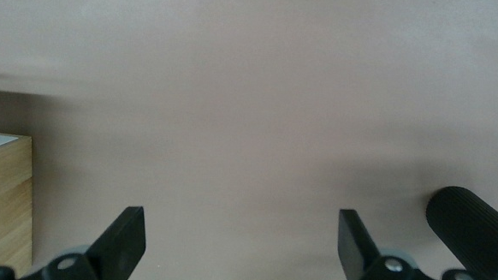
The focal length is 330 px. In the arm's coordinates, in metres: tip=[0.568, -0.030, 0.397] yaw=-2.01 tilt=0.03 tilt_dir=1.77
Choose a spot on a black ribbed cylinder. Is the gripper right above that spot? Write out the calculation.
Black ribbed cylinder: at (488, 243)
Going straight down, the gripper lands at: (263, 99)
Error right in the image ~ 0.297 m
Error up in the image ~ -0.175 m
Image right, in the arm's axes = (cos(yaw), sin(yaw)) = (cos(-2.01), sin(-2.01)) = (-0.425, -0.905)
Image up, in the arm's axes = (-sin(yaw), cos(yaw)) = (0.905, -0.425)
Move = error right * image right + error up * image up = 0.297 * (-0.425, -0.905) + (-0.175) * (0.905, -0.425) = (-0.285, -0.194) m
Goal = tip + move = (0.568, -0.030) + (-0.285, -0.194) = (0.283, -0.224) m
Distance to move = sqrt((-0.285)**2 + (-0.194)**2) = 0.345 m
Lined up (within 0.02 m)? 0.345 >= 0.02, so no
